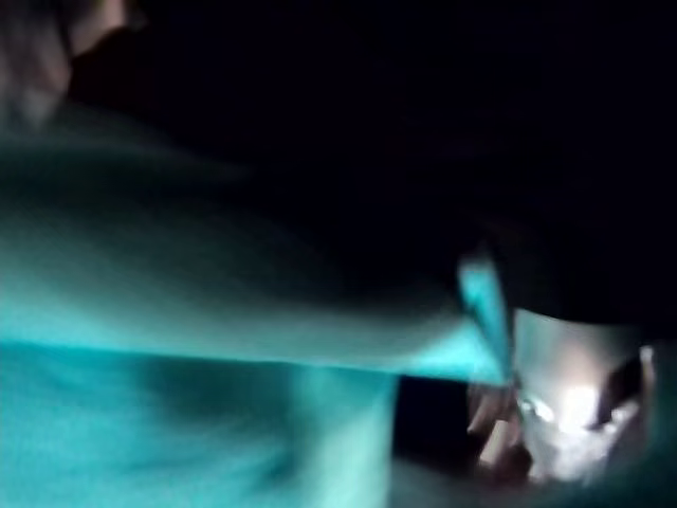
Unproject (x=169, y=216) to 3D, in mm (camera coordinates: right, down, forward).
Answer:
(-20, -6, 37)

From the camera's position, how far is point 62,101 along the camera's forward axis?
0.155 ft

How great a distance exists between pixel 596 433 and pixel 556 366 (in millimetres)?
10

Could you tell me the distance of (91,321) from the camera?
0.108 feet

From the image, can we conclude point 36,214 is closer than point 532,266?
Yes

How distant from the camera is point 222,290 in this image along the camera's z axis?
0.038 m

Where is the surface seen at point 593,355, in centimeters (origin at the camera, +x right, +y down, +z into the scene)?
(3.5, 1.2, 4.7)

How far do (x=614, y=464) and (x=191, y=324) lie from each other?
59 mm

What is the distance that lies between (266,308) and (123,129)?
31 millimetres

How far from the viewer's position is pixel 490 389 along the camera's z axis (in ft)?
0.175

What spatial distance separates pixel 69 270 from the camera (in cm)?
3.2

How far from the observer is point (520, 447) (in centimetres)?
5.2

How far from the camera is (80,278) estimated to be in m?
0.032

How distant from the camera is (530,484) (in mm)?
50

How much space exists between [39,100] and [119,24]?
0.018 metres

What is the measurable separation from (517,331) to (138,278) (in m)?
0.052

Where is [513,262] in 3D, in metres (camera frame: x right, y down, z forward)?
(0.026, -0.001, 0.052)

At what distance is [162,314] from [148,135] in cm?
2.5

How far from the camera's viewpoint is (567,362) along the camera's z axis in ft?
0.157
